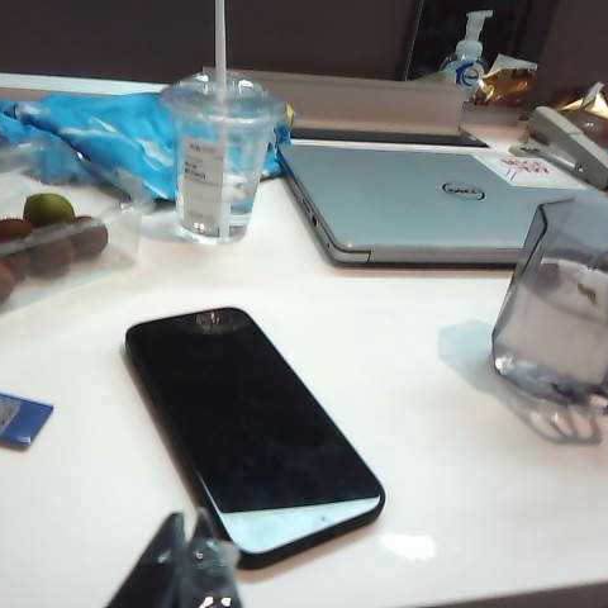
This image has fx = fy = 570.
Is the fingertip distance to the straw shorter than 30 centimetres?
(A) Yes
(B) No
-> B
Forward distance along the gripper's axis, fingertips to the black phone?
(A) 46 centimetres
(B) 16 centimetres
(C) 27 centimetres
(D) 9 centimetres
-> B
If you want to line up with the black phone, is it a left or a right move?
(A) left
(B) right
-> B
